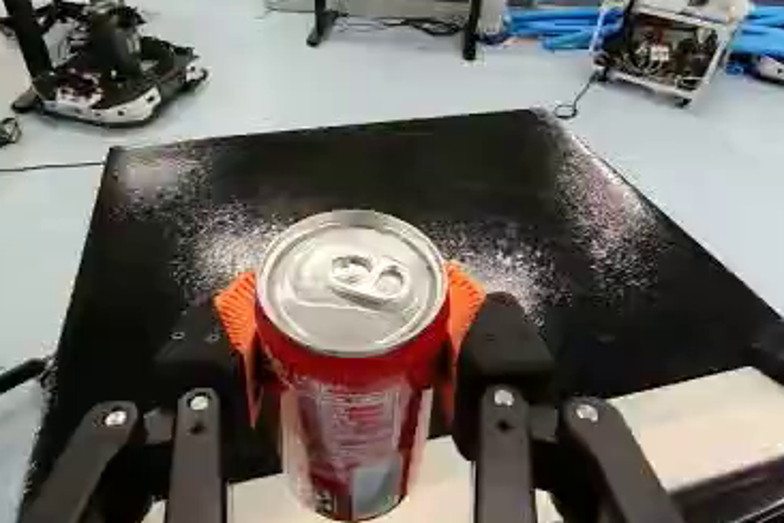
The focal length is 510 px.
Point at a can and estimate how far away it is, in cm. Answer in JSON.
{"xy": [354, 299], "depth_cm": 14.1}
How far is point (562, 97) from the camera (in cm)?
251.8
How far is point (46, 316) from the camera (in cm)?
131.6
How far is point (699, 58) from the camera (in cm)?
240.4
